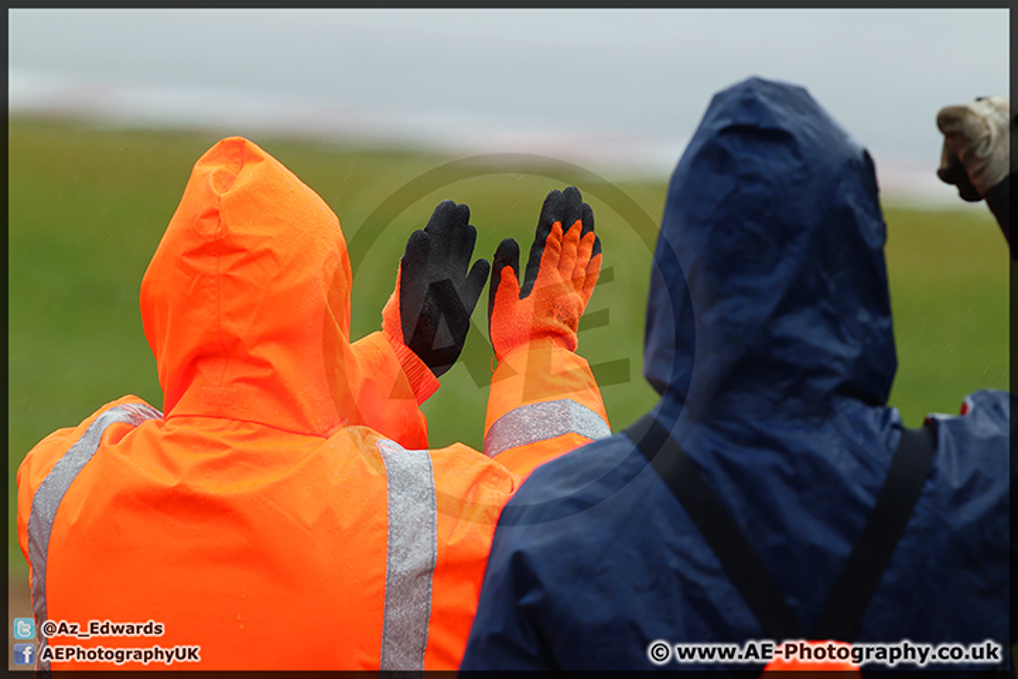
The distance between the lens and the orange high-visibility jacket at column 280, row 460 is 1.8 meters.
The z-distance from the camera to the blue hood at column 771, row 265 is 1.5 meters.
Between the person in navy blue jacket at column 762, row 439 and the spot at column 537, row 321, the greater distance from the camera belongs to the spot at column 537, row 321.
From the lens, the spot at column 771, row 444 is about 1.5 meters away.
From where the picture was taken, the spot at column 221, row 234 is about 1.9 meters away.
